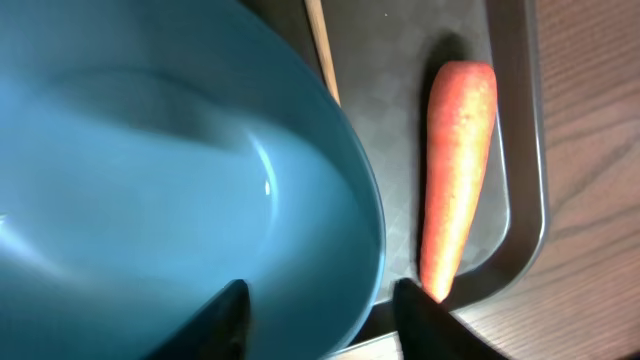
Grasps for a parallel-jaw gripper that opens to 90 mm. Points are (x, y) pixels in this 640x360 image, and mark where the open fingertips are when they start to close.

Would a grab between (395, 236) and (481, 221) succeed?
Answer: Yes

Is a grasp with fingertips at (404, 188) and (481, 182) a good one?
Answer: Yes

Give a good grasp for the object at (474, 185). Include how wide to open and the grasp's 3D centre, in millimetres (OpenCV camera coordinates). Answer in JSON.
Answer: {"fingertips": [[399, 199], [483, 194]], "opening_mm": 50, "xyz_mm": [66, 9, 179]}

